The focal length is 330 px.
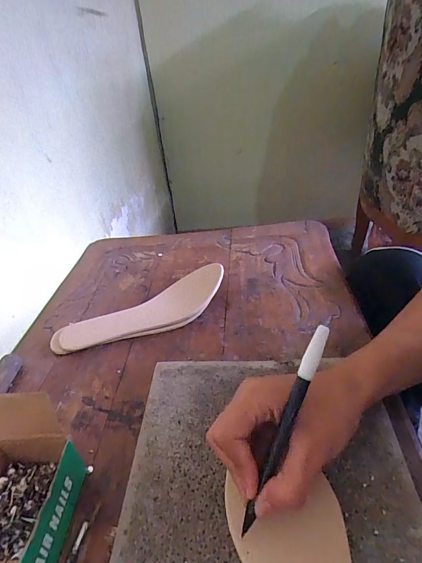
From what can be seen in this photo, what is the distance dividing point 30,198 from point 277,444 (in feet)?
1.577

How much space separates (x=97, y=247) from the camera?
2.166 ft

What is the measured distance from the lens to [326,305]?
43.9cm

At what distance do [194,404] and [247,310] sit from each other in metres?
0.165

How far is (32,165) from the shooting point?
0.515 metres

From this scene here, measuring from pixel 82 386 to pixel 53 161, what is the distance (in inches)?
15.24

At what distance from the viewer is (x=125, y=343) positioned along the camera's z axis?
0.425 meters

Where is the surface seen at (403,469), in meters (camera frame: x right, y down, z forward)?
(0.148, 0.144, 0.257)

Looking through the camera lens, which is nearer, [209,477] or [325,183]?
[209,477]

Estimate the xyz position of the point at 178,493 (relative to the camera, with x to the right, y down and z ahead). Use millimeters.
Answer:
(-25, 166, 262)

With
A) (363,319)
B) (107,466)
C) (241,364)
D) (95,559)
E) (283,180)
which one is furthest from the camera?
(283,180)

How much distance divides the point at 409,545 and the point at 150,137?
1.108 meters

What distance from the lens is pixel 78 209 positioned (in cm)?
64.1

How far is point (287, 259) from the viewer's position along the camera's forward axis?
1.787 ft

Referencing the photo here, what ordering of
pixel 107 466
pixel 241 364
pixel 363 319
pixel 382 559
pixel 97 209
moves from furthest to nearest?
1. pixel 97 209
2. pixel 363 319
3. pixel 241 364
4. pixel 107 466
5. pixel 382 559

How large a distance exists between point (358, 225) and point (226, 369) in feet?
3.879

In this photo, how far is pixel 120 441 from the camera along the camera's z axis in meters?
0.322

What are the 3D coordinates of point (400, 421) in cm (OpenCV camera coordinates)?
(17.7, 13.0, 31.1)

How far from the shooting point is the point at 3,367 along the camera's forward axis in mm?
396

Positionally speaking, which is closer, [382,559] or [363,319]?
[382,559]

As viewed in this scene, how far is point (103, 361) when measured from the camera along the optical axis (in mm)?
406

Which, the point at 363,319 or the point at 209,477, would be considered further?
the point at 363,319

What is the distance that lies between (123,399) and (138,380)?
0.087ft
